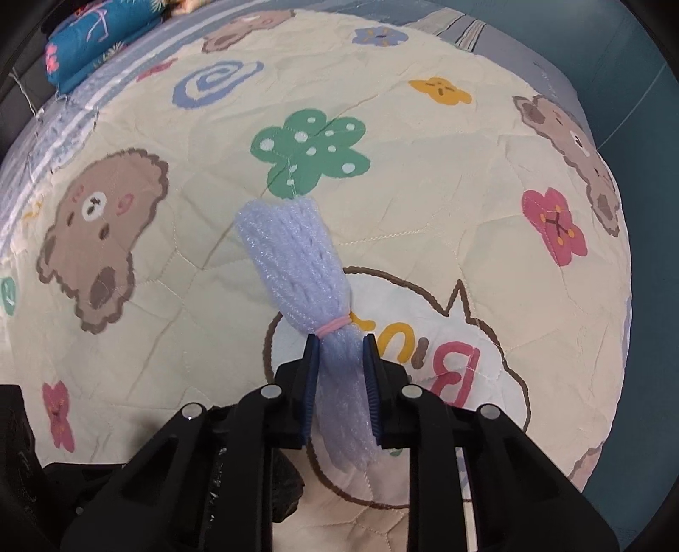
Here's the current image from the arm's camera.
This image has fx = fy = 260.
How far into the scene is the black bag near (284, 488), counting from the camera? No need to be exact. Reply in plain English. Estimated at 91 mm.
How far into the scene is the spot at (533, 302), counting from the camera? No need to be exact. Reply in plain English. Estimated at 152 mm.
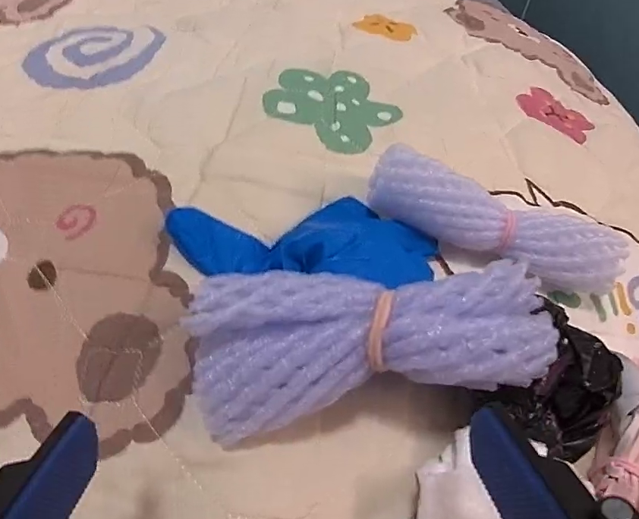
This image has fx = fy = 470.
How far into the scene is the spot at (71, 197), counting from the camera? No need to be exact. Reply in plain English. Estimated at 223 mm.
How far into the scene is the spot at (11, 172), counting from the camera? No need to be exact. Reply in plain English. Estimated at 226 mm.
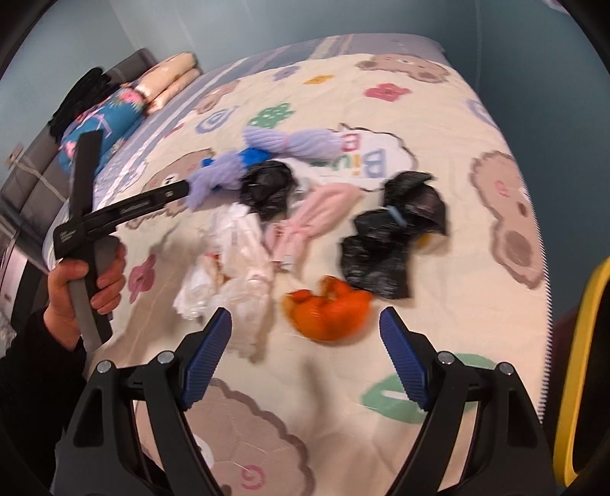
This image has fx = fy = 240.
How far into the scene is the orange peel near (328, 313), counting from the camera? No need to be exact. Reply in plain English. Estimated at 157 mm.
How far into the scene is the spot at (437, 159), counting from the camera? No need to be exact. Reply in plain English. Estimated at 236 mm.
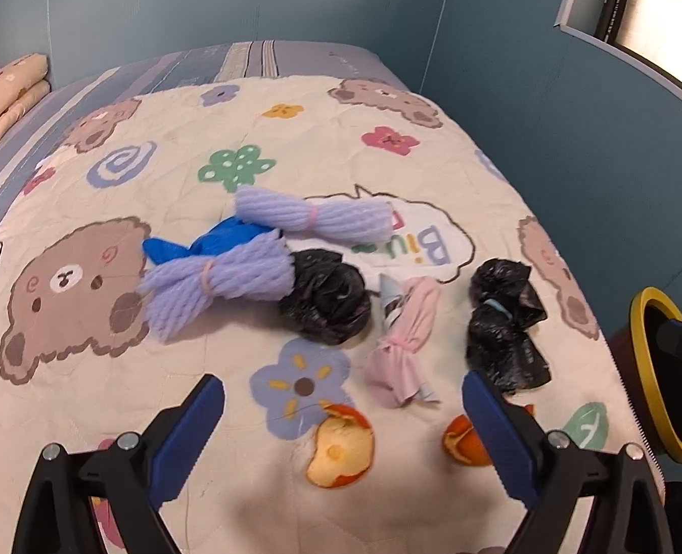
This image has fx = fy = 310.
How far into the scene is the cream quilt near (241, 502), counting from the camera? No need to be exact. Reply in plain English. Estimated at 155 mm.
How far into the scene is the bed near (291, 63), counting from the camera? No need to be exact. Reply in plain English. Estimated at 824 mm.
